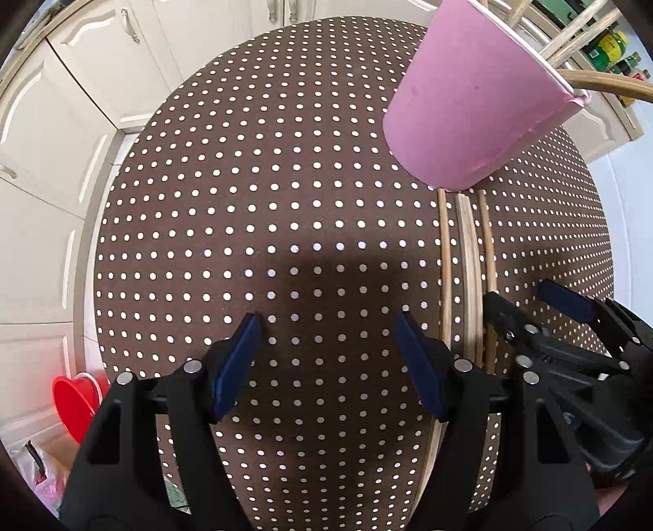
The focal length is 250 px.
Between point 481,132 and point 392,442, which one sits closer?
point 481,132

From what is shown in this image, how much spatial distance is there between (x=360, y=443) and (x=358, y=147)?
0.576 ft

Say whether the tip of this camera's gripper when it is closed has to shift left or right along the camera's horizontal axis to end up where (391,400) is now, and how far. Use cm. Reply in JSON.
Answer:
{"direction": "right", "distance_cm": 3.5}

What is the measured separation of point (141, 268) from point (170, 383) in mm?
84

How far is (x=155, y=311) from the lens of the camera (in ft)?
0.370

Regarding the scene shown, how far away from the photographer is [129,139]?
2.643 ft

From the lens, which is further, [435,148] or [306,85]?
[306,85]

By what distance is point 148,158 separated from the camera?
12.6 centimetres

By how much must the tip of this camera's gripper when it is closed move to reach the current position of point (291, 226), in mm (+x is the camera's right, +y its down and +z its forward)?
(-19, -48, 0)

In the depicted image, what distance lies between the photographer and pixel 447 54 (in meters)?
0.070

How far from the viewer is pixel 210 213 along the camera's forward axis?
12.7cm

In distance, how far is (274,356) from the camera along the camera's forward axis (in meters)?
0.118

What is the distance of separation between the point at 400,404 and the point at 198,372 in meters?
0.108

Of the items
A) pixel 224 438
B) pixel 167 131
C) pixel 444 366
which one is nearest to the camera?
pixel 444 366

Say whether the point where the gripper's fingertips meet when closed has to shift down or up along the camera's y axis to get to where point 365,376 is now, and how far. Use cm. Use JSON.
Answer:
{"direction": "down", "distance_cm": 3.1}

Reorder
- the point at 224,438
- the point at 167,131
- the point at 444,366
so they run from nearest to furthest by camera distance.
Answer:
1. the point at 444,366
2. the point at 224,438
3. the point at 167,131

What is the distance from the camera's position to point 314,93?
14.8 cm

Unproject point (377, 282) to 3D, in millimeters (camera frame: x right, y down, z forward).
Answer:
(26, 16, 130)

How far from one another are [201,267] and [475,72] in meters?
0.155

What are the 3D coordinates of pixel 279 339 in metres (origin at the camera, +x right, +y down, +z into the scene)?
(-0.024, 0.044, 0.119)

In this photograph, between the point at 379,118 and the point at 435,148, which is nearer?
the point at 435,148

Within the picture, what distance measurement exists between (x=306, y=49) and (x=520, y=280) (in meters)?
0.245

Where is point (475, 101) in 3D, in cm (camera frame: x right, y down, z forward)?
(6.0, -6.1, 7.6)

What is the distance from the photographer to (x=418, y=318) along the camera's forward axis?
130 millimetres

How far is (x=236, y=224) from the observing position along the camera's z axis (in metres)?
0.126

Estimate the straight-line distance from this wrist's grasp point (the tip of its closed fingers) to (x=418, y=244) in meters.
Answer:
0.065
